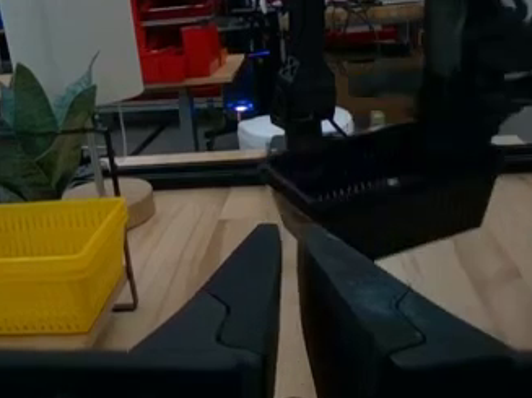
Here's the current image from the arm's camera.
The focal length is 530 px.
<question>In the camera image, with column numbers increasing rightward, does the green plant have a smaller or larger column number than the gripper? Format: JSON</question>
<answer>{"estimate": "smaller"}</answer>
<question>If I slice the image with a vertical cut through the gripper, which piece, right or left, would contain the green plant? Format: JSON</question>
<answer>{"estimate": "left"}</answer>
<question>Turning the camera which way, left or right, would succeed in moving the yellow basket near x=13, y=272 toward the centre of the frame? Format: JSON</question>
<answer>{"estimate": "left"}</answer>
